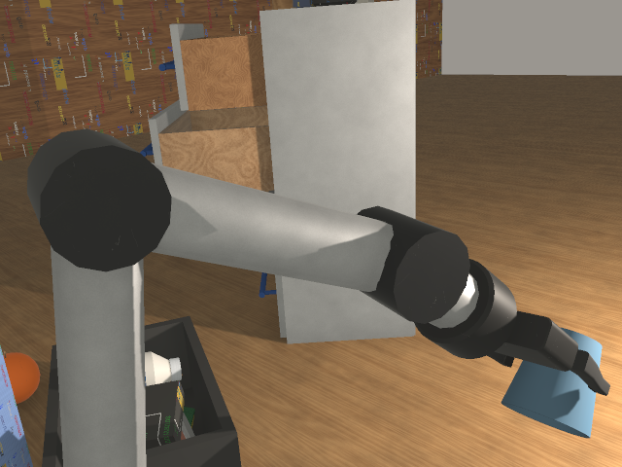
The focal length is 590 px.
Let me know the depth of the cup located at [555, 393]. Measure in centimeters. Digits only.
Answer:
56.5
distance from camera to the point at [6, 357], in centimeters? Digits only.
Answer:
89.3
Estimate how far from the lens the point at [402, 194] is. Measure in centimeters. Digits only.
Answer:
94.8
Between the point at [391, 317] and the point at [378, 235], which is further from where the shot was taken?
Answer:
point at [391, 317]
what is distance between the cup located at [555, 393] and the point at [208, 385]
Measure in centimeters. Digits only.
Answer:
39.1
